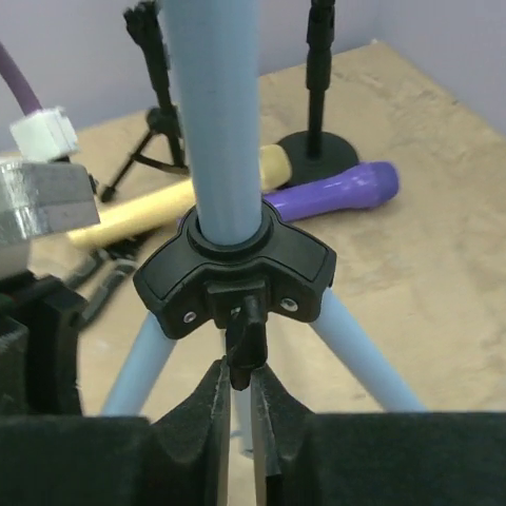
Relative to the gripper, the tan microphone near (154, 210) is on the left.
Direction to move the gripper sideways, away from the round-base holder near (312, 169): left.
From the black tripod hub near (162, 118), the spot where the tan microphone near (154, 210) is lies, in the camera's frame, 0.8 cm left, 9.4 cm down and 0.1 cm back.
